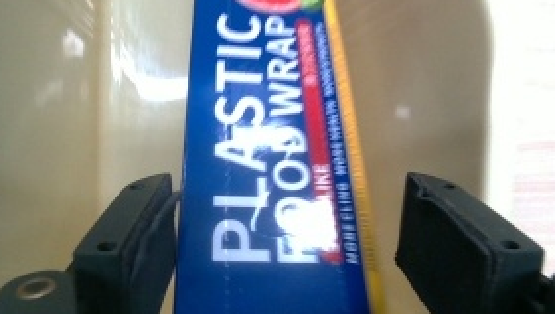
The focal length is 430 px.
Prompt: Estimate the distance from the camera to point (x=85, y=93). Use m.
Response: 0.226 meters

Prompt: How far is the cream plastic bin near (x=26, y=89) from me, looking through this camera (m)?
Response: 0.148 meters

Prompt: Depth of point (x=465, y=287) from the viewer (m)?
Response: 0.079 meters

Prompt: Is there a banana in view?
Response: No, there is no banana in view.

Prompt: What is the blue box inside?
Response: A beige bin

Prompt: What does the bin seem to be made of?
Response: It seems to be made of plastic.

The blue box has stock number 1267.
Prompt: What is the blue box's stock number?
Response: 1267

Prompt: Say which is more distant from the camera: point (x=534, y=46) or point (x=113, y=95).
Response: Point (x=534, y=46)

